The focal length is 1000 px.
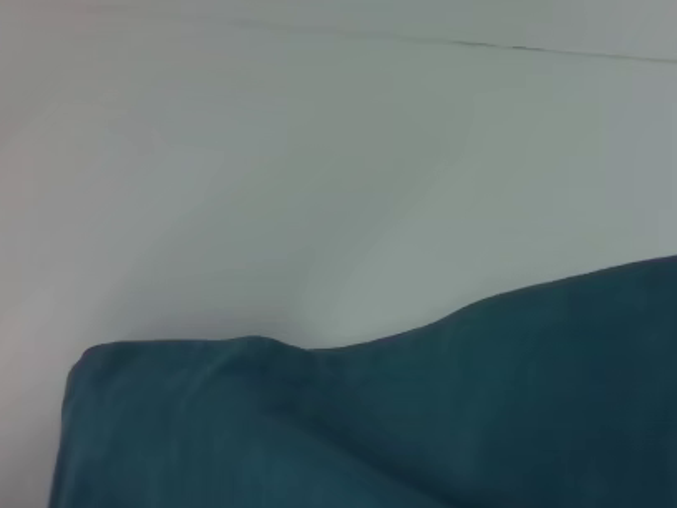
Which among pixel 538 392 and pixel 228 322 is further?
pixel 228 322

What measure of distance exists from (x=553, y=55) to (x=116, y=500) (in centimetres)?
25.7

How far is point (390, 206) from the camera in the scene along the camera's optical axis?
1.374 ft

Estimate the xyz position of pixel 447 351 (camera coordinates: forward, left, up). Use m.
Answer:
(0.349, -0.038, -0.034)

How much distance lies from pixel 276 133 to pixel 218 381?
6.16 inches

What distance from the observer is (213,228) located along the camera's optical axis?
18.02 inches

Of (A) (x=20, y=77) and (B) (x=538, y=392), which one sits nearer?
(B) (x=538, y=392)

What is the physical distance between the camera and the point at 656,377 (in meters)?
0.309

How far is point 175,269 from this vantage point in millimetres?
449

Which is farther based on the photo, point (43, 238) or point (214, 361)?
point (43, 238)

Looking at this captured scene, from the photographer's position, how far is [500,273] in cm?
37.1

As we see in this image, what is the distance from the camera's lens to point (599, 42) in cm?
43.3

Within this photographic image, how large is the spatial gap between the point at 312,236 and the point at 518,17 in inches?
5.78

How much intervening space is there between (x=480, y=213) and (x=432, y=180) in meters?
0.033

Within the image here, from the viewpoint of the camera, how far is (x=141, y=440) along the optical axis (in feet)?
1.216

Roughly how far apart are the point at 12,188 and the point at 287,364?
24.5cm

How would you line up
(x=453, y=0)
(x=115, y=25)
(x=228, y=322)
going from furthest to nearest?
(x=115, y=25), (x=453, y=0), (x=228, y=322)

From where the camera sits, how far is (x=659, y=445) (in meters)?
0.295

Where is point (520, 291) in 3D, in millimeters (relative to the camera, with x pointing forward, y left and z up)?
(350, -64, -13)

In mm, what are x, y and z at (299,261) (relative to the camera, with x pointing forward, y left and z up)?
(420, 16, -3)

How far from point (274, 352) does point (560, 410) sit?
11.2 cm

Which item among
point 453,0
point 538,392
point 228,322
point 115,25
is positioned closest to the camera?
point 538,392

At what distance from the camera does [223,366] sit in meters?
0.372
